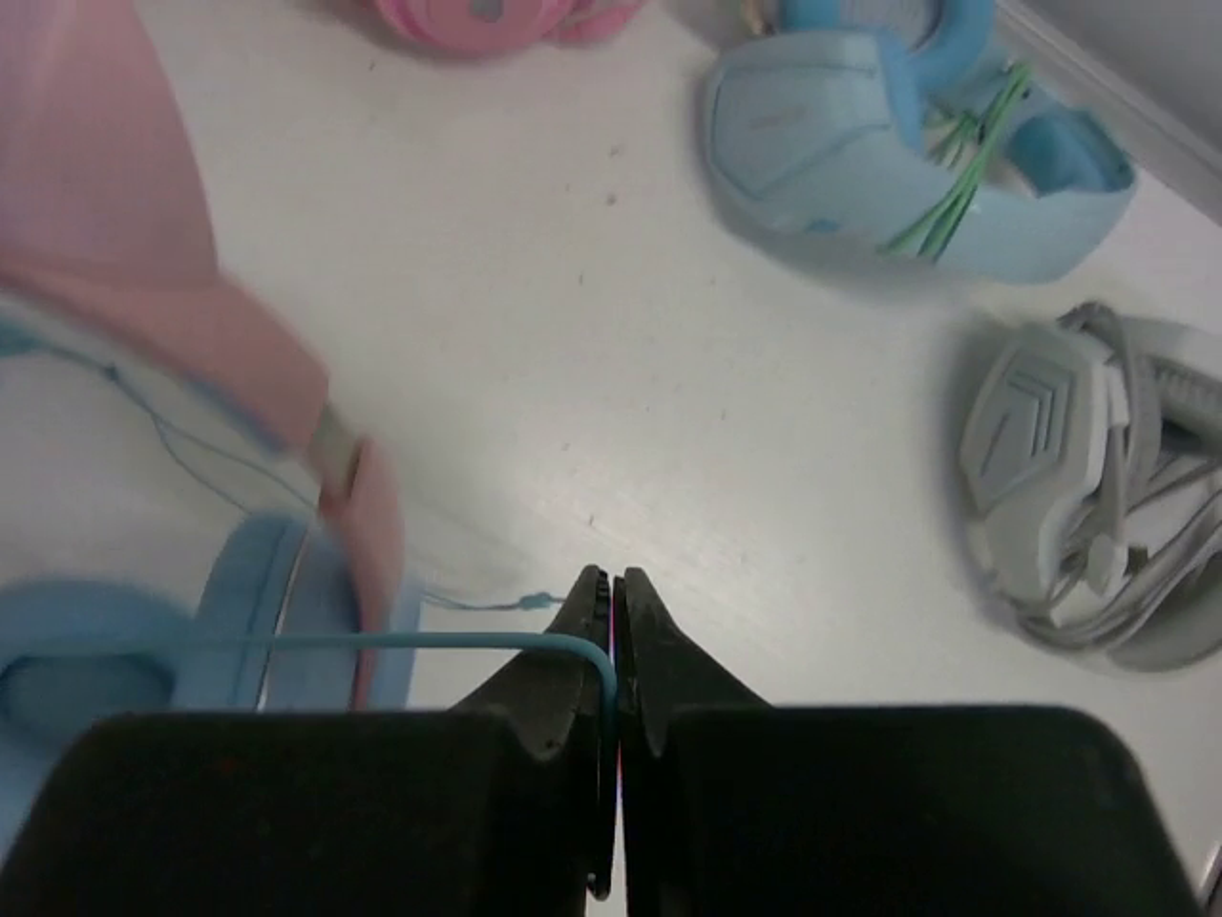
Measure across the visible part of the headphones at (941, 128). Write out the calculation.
Real size ≈ 21.4 cm
Edges: (709, 80), (1133, 169)
Apparent size = √((1133 − 709)² + (169 − 80)²) = 433 px
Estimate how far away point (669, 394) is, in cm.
41.0
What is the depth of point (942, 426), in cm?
43.9
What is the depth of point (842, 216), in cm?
34.2
